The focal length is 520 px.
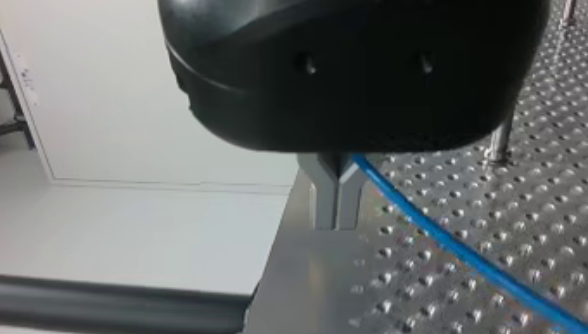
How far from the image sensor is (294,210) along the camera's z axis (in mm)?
317

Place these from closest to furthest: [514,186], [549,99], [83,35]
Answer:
[514,186]
[549,99]
[83,35]

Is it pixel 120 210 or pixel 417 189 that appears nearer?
pixel 417 189

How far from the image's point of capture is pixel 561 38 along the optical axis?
56.3 centimetres

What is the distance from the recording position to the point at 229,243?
4.528ft

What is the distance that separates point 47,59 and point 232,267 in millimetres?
774

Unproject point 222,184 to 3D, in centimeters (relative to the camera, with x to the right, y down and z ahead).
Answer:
(-21.8, 5.3, 159.3)

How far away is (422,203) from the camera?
12.41 inches

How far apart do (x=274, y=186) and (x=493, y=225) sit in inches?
50.57

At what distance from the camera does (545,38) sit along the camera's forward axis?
0.566 metres

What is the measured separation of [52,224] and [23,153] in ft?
1.715

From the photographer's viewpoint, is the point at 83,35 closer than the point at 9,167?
Yes

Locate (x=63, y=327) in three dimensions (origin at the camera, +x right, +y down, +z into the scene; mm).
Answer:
(-133, 93, 302)

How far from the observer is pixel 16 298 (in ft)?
1.005

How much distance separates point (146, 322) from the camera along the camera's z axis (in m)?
0.291

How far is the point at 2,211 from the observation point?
1581 mm

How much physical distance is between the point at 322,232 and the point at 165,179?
1.386m
